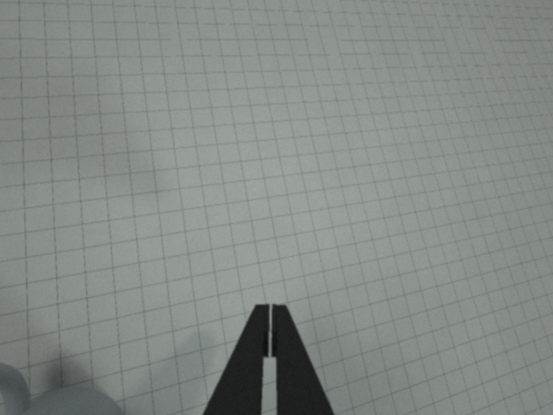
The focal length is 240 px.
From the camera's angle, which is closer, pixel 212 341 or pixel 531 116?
pixel 212 341

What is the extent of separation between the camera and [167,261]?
0.190 meters

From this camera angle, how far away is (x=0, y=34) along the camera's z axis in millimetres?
199

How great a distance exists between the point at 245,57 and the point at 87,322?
26.5 cm

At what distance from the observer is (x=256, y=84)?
0.239 metres

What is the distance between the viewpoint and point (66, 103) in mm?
199

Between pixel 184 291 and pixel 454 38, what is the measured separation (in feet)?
1.390

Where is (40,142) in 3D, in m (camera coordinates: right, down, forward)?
(-0.187, -0.051, 0.189)

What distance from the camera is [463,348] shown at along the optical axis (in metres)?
0.228

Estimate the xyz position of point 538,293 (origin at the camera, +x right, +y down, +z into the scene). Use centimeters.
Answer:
(27.4, 9.1, 25.8)

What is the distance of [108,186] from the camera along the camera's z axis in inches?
7.59

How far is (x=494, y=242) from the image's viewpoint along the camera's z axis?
259 millimetres

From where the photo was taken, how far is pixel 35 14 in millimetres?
209

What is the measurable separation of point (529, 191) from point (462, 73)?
0.160m

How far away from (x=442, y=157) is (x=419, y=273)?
0.131 metres

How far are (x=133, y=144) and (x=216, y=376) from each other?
197mm

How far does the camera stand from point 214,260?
0.650 feet

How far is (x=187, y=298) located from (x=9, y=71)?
0.234 m

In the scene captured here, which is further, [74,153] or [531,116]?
[531,116]

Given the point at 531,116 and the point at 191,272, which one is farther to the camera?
the point at 531,116

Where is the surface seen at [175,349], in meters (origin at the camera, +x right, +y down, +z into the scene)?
(-0.076, 0.107, 0.179)
